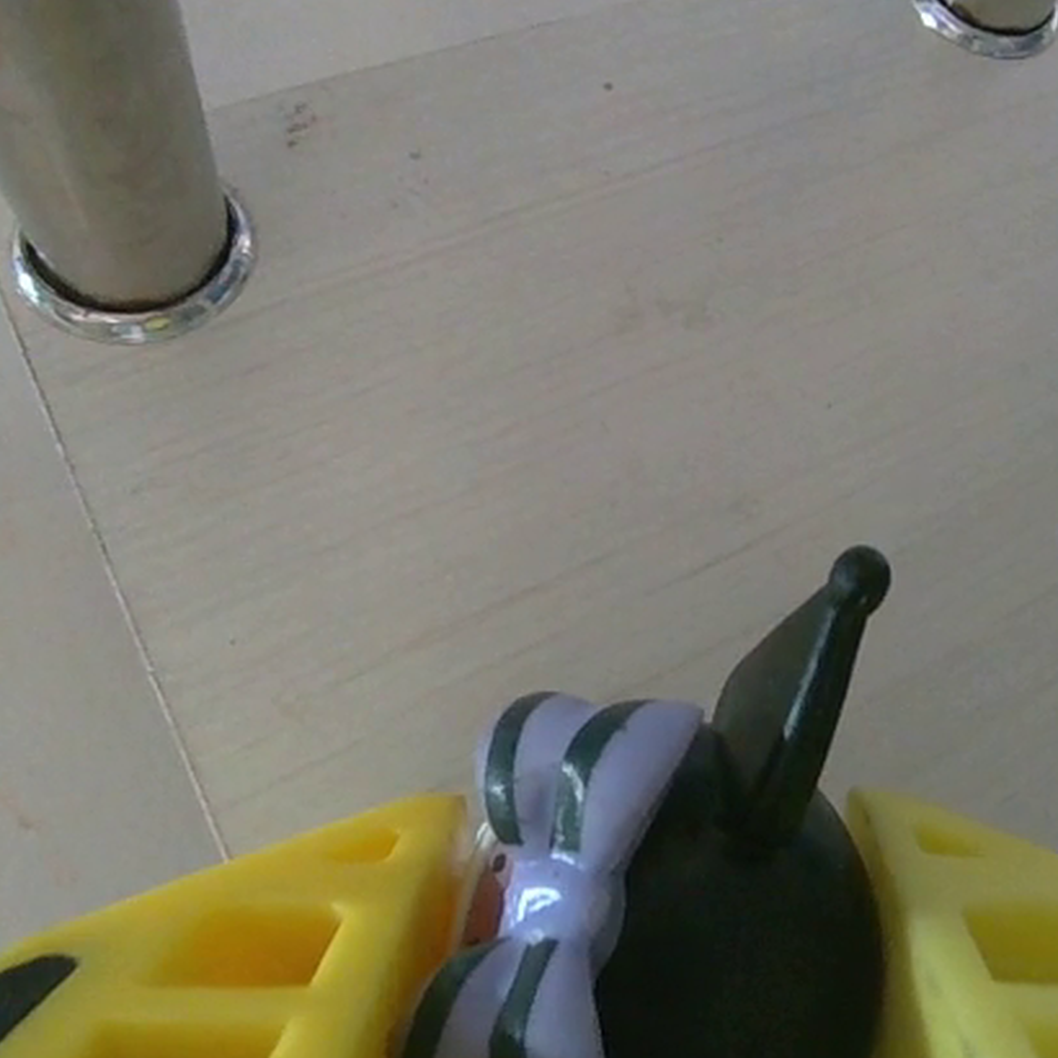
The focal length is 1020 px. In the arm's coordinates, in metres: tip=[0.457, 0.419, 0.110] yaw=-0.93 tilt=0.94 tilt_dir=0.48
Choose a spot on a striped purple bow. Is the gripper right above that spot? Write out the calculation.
Striped purple bow: pixel (576, 772)
Going straight down, the gripper lands at: (652, 845)
Offset right in the picture: about -0.012 m
Offset up in the picture: about 0.000 m
Picture right, in the arm's axes = (cos(yaw), sin(yaw)) = (cos(-0.93), sin(-0.93)) = (0.598, -0.802)
Picture up, in the arm's axes = (-sin(yaw), cos(yaw)) = (0.802, 0.598)
Move = offset right * picture right + offset up * picture up = -0.012 * (0.598, -0.802) + 0.000 * (0.802, 0.598) = (-0.007, 0.010) m
Target = tip + move = (0.457, 0.419) + (-0.007, 0.010) = (0.450, 0.429) m
Length of the move = sqrt((-0.007)^2 + 0.010^2) = 0.012 m
Lined up (within 0.02 m)? 0.012 < 0.02, so yes
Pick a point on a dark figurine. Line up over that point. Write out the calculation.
Dark figurine: pixel (685, 948)
Going straight down, the gripper lands at: (652, 845)
Offset right in the picture: about -0.004 m
Offset up in the picture: about -0.010 m
Picture right, in the arm's axes = (cos(yaw), sin(yaw)) = (cos(-0.93), sin(-0.93)) = (0.598, -0.802)
Picture up, in the arm's axes = (-sin(yaw), cos(yaw)) = (0.802, 0.598)
Move = offset right * picture right + offset up * picture up = -0.004 * (0.598, -0.802) + (-0.010) * (0.802, 0.598) = (-0.010, -0.003) m
Target = tip + move = (0.457, 0.419) + (-0.010, -0.003) = (0.447, 0.416) m
Length of the move = sqrt((-0.010)^2 + (-0.003)^2) = 0.010 m
Lined up before the move (within 0.02 m)? 0.010 < 0.02, so yes
